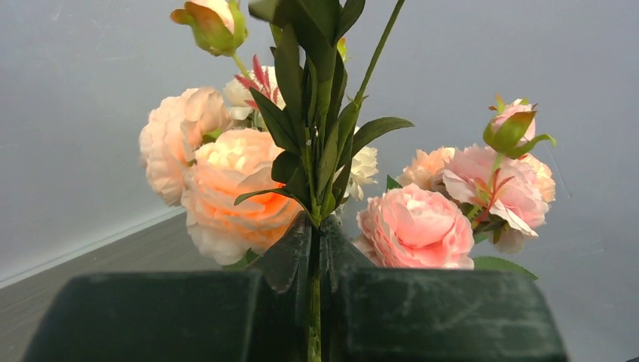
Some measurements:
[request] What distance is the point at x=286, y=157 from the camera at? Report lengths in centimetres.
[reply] 11.6
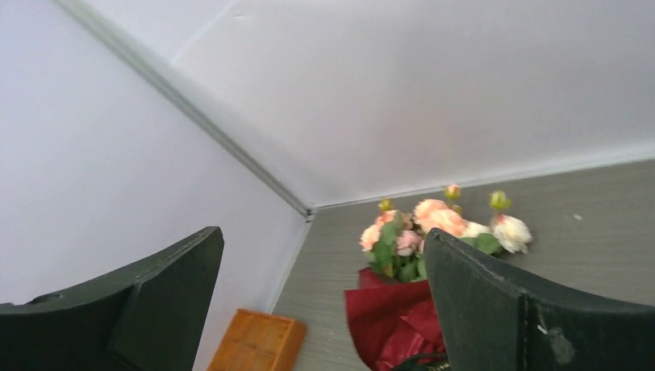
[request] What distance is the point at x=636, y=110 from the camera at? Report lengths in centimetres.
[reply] 54.3
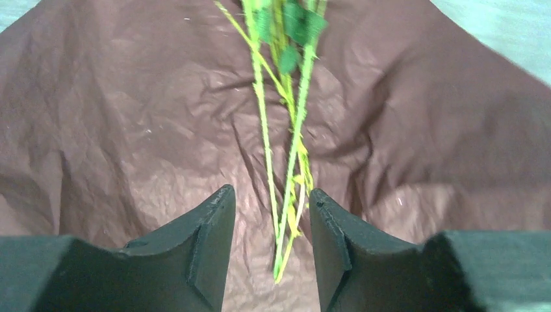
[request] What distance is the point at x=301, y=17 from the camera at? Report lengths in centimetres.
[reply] 26.7
